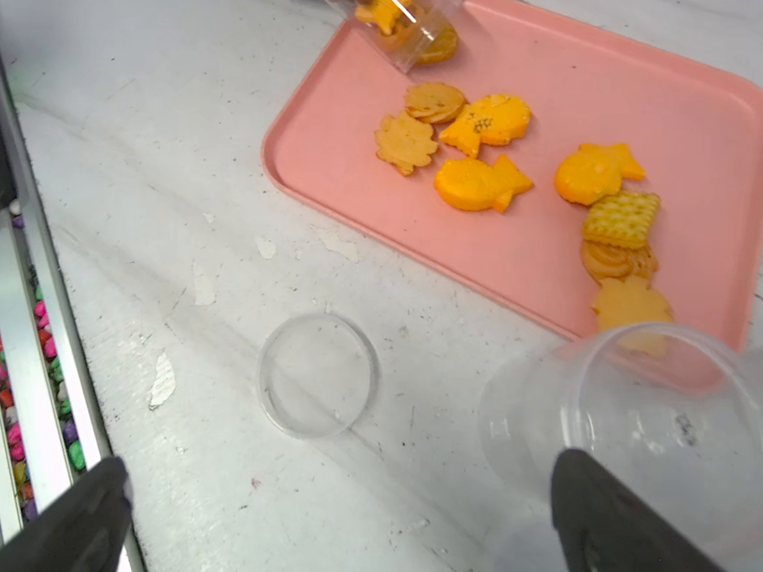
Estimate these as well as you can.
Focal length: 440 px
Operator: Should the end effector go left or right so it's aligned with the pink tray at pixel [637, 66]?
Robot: right
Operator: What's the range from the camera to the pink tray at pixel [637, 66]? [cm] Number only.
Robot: 33.2
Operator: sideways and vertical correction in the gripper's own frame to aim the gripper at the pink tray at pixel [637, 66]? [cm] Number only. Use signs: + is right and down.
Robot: 22.1, -3.9
